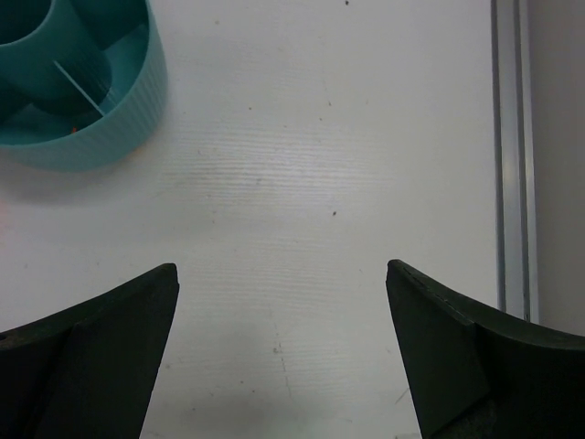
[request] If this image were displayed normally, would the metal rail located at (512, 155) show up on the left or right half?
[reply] right
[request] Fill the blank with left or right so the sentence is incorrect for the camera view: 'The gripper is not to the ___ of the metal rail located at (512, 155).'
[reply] left
